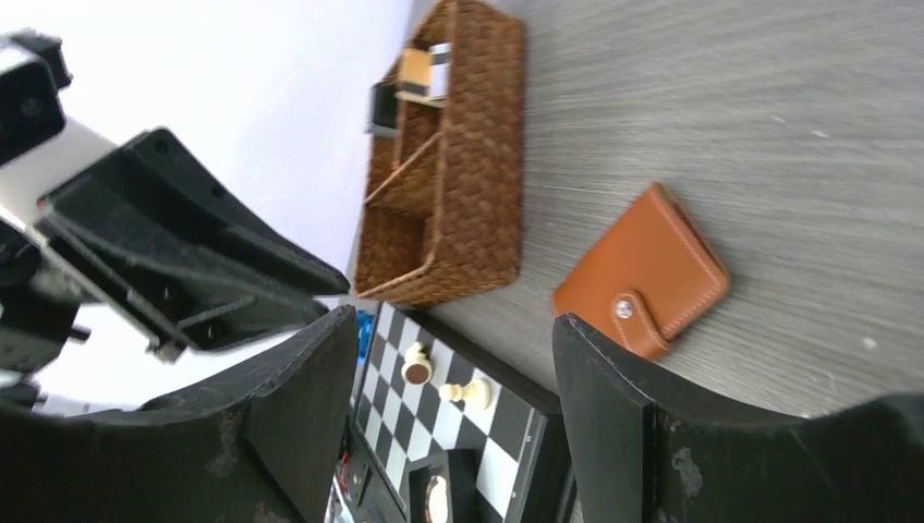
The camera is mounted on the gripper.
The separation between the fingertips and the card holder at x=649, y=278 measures 5.7 inches.
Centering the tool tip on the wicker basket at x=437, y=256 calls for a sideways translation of 0.7 inches left.
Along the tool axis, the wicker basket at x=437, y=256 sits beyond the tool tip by 5.5 inches.
